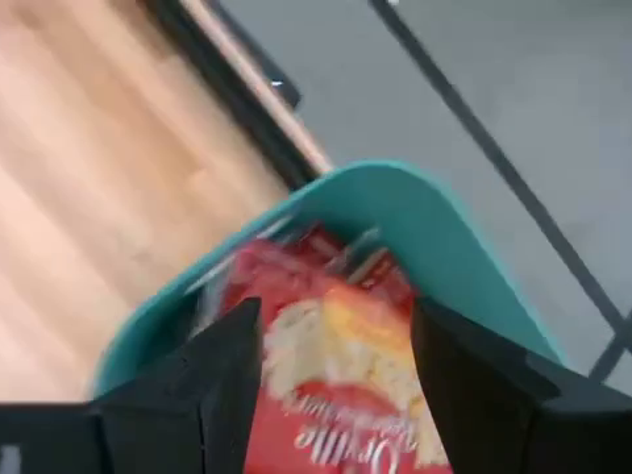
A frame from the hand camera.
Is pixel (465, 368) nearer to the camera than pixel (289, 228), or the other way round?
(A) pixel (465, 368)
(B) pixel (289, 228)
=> A
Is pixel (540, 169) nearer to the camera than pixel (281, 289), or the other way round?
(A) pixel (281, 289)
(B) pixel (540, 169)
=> A
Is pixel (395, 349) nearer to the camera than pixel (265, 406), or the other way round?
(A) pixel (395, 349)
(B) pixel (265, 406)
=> B
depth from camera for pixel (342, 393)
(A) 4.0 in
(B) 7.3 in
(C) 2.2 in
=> B
